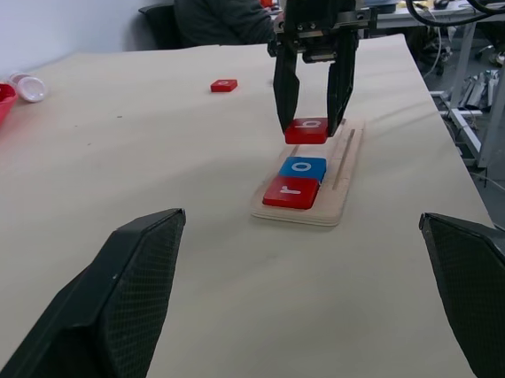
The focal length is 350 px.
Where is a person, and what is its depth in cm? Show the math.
Position in the image: (220, 13)
Edges: (175, 16), (270, 16)
Apparent size = 270 − 175 = 95 px
Real size ≈ 26.1 cm
Distance = focal length × real size ÷ apparent size = 350 × 26.1 ÷ 95 = 96.2 cm
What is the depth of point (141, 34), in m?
0.944
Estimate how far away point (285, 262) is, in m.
0.200
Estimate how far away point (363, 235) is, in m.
0.214
